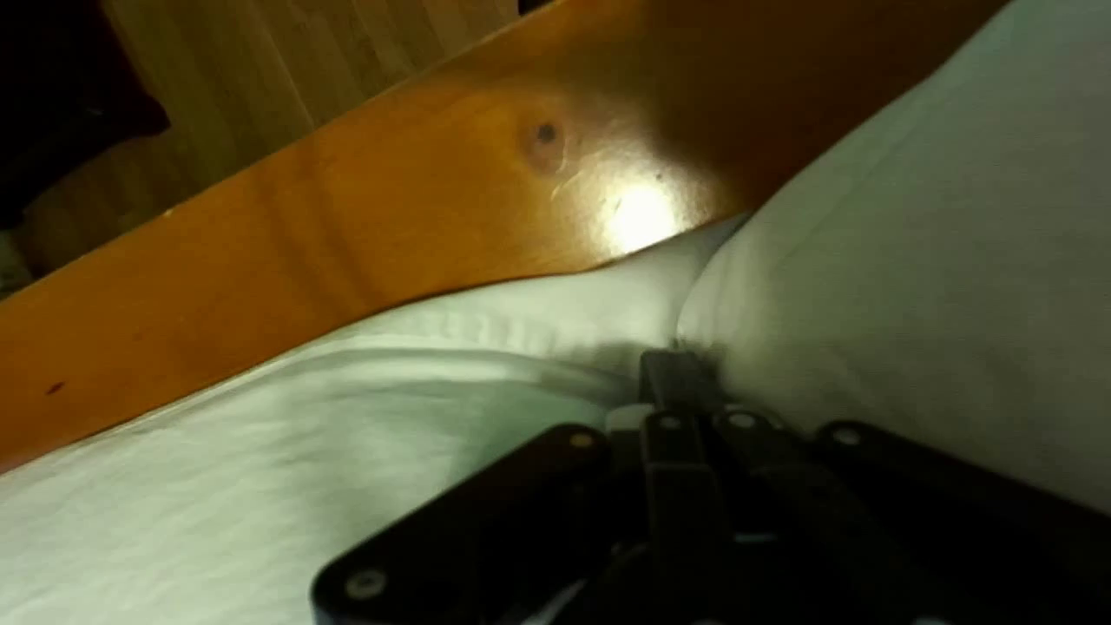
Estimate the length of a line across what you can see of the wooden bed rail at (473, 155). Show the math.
Real size: about 5.9 cm
Edges: (441, 65), (519, 278)
Size in pixels = sqrt((519 - 441)^2 + (278 - 65)^2) = 227 px
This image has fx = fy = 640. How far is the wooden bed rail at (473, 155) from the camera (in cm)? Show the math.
Distance = focal length * real size / size in pixels = 640 * 5.9 / 227 = 16.6 cm
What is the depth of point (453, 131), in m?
0.169
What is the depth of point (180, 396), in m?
0.215
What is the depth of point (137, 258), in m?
0.204
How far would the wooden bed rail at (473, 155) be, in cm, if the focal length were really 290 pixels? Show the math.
Distance = focal length * real size / size in pixels = 290 * 5.9 / 227 = 7.5 cm
